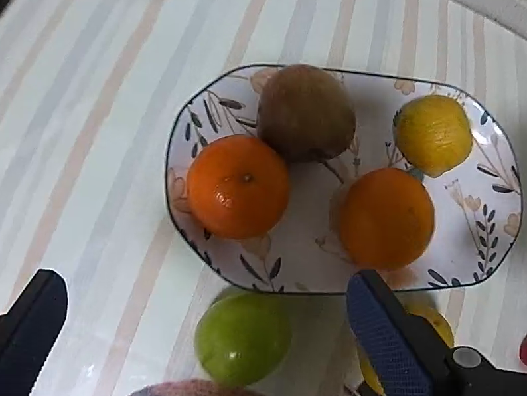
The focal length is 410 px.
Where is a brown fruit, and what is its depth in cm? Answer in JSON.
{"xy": [306, 119], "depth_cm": 23.0}
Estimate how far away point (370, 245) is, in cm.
22.4
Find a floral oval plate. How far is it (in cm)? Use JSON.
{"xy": [299, 256], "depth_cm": 25.8}
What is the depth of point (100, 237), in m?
0.27
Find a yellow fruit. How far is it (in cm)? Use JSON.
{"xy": [432, 127], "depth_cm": 24.2}
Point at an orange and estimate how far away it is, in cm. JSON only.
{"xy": [236, 181], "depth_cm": 22.6}
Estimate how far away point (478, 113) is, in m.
0.28
